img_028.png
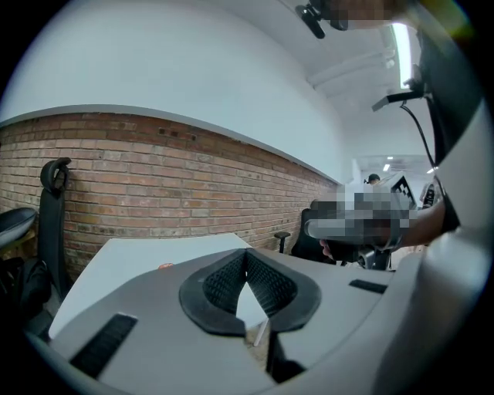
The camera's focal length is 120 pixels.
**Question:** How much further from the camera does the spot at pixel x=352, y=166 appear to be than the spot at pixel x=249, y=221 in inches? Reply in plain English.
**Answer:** The offset in depth of the spot at pixel x=352, y=166 relative to the spot at pixel x=249, y=221 is 52.3 in.

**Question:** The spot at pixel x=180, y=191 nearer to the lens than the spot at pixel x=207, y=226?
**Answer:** yes

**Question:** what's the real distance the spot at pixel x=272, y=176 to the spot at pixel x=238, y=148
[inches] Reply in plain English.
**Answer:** The segment joining the spot at pixel x=272, y=176 and the spot at pixel x=238, y=148 has a length of 16.1 in.

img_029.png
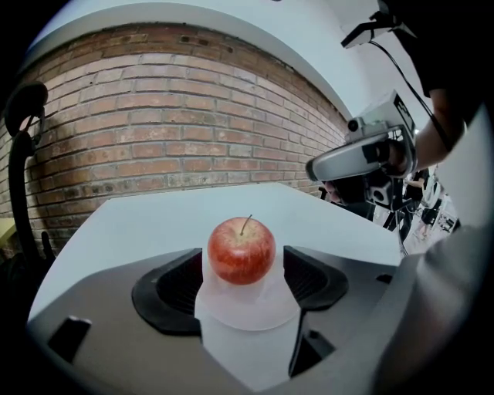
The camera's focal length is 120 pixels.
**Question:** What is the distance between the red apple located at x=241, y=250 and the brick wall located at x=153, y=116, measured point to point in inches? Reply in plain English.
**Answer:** Between the red apple located at x=241, y=250 and the brick wall located at x=153, y=116, the distance is 18.3 in.

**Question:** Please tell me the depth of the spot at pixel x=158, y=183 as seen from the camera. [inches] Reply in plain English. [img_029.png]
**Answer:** The camera sees the spot at pixel x=158, y=183 at a depth of 14.1 in.

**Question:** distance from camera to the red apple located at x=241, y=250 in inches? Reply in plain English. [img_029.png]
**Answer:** The scene depth at the red apple located at x=241, y=250 is 3.9 in.

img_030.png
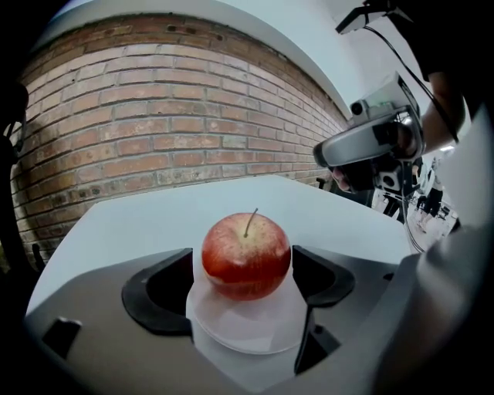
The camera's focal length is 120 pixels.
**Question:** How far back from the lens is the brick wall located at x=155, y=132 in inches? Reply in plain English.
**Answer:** The distance between the lens and the brick wall located at x=155, y=132 is 11.0 in.

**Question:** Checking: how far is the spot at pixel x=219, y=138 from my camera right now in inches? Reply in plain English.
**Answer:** The camera is separated from the spot at pixel x=219, y=138 by 15.9 in.

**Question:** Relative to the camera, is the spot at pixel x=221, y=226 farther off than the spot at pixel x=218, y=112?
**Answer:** no

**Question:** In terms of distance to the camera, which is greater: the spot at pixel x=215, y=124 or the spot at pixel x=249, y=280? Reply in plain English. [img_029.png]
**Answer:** Between the spot at pixel x=249, y=280 and the spot at pixel x=215, y=124, the one that lies farther from the camera is the spot at pixel x=215, y=124.

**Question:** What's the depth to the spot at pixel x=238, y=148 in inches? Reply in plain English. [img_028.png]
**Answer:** The camera is separated from the spot at pixel x=238, y=148 by 31.6 in.

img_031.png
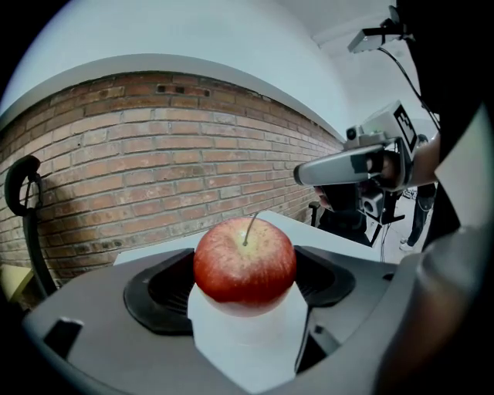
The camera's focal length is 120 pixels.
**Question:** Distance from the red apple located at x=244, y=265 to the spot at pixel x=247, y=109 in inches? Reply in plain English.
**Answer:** The real-world distance between the spot at pixel x=247, y=109 and the red apple located at x=244, y=265 is approximately 26.1 in.

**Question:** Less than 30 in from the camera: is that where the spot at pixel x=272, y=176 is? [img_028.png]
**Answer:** no

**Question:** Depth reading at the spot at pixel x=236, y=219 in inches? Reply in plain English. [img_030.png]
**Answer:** From the lens, the spot at pixel x=236, y=219 is about 4.1 in away.

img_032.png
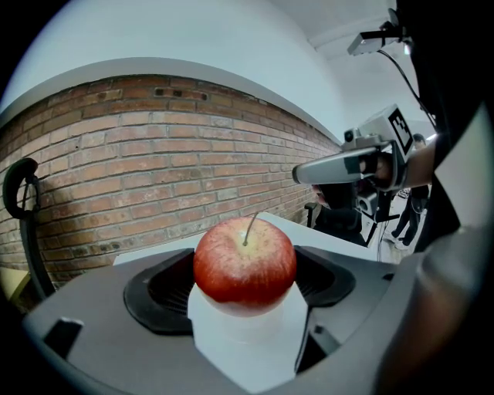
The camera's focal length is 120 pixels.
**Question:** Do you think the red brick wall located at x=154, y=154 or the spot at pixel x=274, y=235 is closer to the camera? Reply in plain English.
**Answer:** Of the red brick wall located at x=154, y=154 and the spot at pixel x=274, y=235, the camera is closer to the spot at pixel x=274, y=235.

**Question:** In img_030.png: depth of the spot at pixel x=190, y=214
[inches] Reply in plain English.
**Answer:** In camera coordinates, the spot at pixel x=190, y=214 has a depth of 9.4 in.

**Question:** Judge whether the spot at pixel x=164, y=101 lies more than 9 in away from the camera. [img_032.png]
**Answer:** yes

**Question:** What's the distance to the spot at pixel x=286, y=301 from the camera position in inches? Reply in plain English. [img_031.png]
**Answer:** The camera is separated from the spot at pixel x=286, y=301 by 8.2 in.

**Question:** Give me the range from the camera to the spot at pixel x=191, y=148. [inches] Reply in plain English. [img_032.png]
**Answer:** The spot at pixel x=191, y=148 is at a depth of 16.6 in.

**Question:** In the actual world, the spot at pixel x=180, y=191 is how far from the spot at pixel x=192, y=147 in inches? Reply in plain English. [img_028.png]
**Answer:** A string stretched from the spot at pixel x=180, y=191 to the spot at pixel x=192, y=147 would measure 10.4 in.

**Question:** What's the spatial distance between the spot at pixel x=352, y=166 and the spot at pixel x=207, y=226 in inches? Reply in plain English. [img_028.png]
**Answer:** Measured in 3D, the distance from the spot at pixel x=352, y=166 to the spot at pixel x=207, y=226 is 133.3 in.

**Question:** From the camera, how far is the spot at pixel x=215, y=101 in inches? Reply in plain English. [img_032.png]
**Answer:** The distance from the camera to the spot at pixel x=215, y=101 is 17.0 in.

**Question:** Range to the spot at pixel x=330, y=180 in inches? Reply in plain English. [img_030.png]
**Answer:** The scene depth at the spot at pixel x=330, y=180 is 45.3 in.

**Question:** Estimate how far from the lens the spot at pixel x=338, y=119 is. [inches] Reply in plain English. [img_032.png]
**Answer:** The camera is separated from the spot at pixel x=338, y=119 by 49.0 in.

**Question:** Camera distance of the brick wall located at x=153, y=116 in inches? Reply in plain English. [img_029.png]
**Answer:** The scene depth at the brick wall located at x=153, y=116 is 10.9 in.

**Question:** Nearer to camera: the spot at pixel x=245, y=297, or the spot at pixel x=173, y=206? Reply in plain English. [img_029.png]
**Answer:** Between the spot at pixel x=245, y=297 and the spot at pixel x=173, y=206, the one more in the foreground is the spot at pixel x=245, y=297.

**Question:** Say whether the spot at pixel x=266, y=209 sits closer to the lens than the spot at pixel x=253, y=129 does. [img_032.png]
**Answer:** no

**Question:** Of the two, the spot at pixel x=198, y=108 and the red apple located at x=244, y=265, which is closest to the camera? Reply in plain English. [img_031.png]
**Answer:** Between the spot at pixel x=198, y=108 and the red apple located at x=244, y=265, the one more in the foreground is the red apple located at x=244, y=265.

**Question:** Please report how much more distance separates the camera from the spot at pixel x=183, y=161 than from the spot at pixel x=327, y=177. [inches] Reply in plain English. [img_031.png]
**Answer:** The depth of the spot at pixel x=183, y=161 exceeds that of the spot at pixel x=327, y=177 by 11.9 in.

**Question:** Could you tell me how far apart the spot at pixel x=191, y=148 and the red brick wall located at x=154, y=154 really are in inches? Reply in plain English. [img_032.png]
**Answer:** From the spot at pixel x=191, y=148 to the red brick wall located at x=154, y=154 it is 5.5 in.

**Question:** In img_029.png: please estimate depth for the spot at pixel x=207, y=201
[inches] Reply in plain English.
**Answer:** Looking through the camera, the spot at pixel x=207, y=201 is about 13.8 in away.

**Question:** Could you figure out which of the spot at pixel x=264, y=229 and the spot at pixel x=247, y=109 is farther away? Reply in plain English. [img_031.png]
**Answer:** Between the spot at pixel x=264, y=229 and the spot at pixel x=247, y=109, the more distant from the lens is the spot at pixel x=247, y=109.

